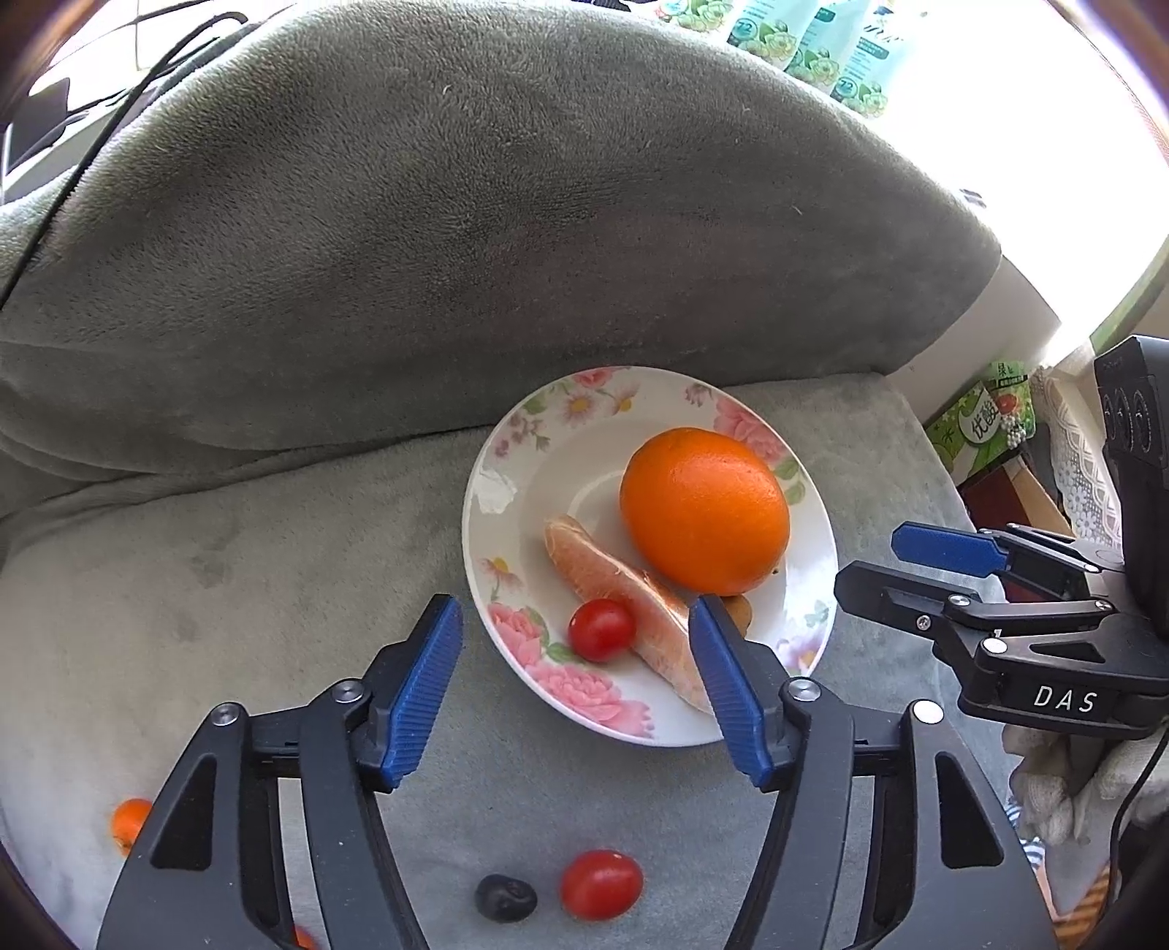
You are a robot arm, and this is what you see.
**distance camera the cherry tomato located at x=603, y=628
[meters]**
roughly 0.160 meters

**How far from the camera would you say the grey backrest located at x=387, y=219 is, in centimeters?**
roughly 10.1 centimeters

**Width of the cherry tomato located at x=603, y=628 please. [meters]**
roughly 0.025 meters

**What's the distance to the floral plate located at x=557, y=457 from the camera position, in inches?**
roughly 8.2 inches

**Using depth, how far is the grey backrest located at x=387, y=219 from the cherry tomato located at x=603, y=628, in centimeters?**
roughly 15.3 centimeters

